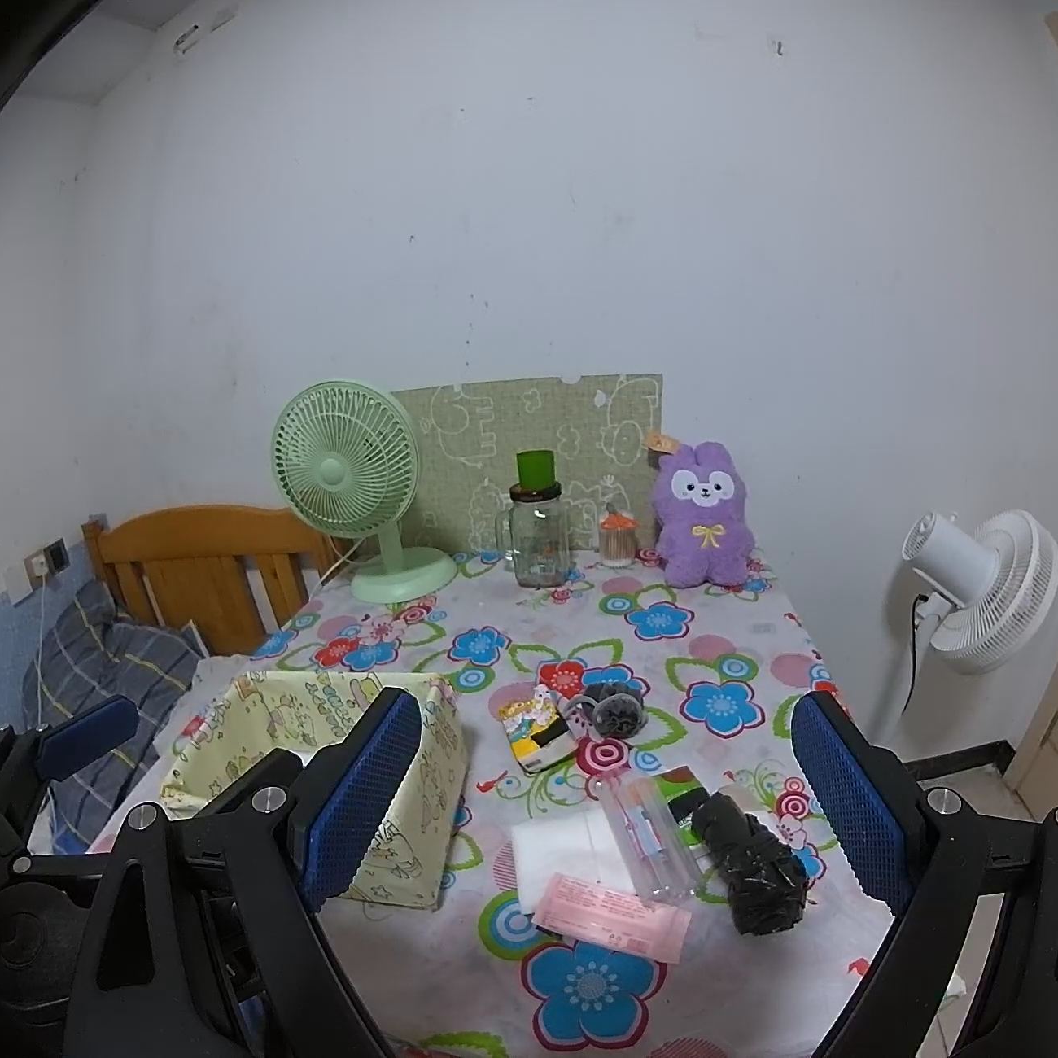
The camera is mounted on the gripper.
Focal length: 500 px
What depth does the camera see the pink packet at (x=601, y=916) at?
0.251 m
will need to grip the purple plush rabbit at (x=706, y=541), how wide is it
0.124 m
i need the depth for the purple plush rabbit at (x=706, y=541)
0.675 m
